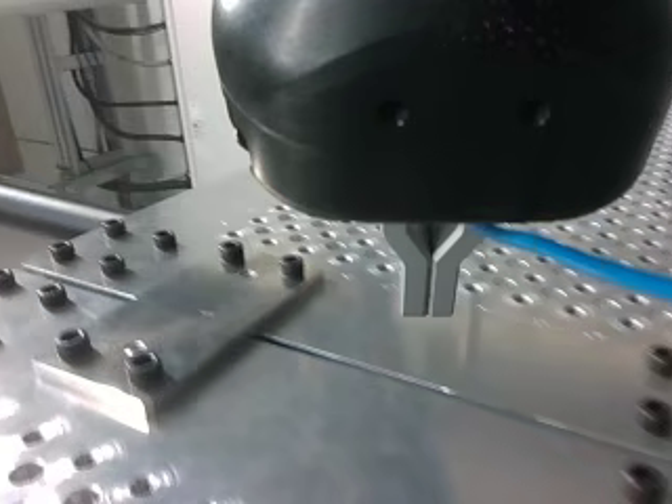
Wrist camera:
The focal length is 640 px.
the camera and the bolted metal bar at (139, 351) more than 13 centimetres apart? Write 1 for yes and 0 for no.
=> 1
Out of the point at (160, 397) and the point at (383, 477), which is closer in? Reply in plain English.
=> the point at (383, 477)
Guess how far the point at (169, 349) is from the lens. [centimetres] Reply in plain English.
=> It's 21.2 centimetres away.
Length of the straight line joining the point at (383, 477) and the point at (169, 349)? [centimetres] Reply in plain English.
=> Approximately 8.7 centimetres.
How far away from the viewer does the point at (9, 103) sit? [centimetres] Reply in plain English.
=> Depth: 247.4 centimetres.
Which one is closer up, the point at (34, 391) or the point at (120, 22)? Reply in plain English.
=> The point at (34, 391), by the look of it.
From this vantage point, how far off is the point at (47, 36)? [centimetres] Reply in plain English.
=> It's roughly 190.8 centimetres from the lens.
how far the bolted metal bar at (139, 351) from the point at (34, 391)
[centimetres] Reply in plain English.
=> Approximately 3.2 centimetres.
